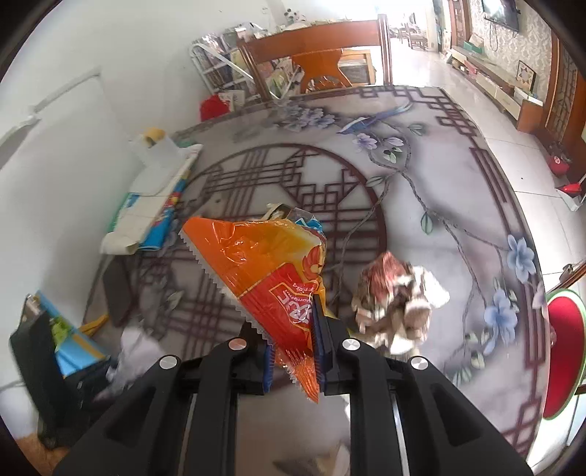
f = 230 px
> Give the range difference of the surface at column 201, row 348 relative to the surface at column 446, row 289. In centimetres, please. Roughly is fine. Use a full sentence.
The camera's distance to the surface at column 201, row 348 is greater than its distance to the surface at column 446, row 289 by 5 cm.
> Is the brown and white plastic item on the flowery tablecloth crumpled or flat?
Crumpled
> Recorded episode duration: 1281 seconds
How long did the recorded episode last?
1281 seconds
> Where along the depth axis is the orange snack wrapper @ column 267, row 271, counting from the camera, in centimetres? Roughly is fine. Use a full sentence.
The z-distance from the camera to the orange snack wrapper @ column 267, row 271 is 10 cm.
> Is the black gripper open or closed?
Closed on a wrapper
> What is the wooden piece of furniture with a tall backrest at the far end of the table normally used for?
Sitting on
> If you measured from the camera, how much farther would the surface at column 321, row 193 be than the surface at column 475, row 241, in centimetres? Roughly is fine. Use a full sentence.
In this image, the surface at column 321, row 193 is behind the surface at column 475, row 241 by roughly 10 cm.
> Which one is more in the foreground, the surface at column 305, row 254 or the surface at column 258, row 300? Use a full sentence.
Comparing how far the surface at column 305, row 254 and the surface at column 258, row 300 are from the camera, the nearer is the surface at column 258, row 300.
